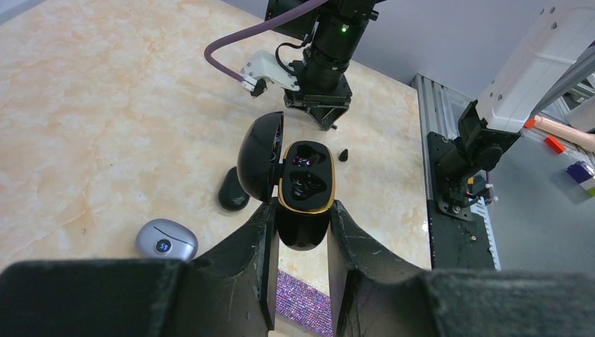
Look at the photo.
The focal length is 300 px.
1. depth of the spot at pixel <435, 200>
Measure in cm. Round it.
Its depth is about 52 cm.
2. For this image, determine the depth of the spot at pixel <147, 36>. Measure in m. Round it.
0.52 m, roughly.
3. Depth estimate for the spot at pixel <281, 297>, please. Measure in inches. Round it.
I'd say 12 in.
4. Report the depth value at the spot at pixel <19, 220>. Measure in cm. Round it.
Its depth is about 30 cm.
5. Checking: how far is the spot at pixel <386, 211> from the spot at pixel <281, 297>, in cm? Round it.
They're about 24 cm apart.
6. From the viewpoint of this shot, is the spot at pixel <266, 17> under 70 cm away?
yep
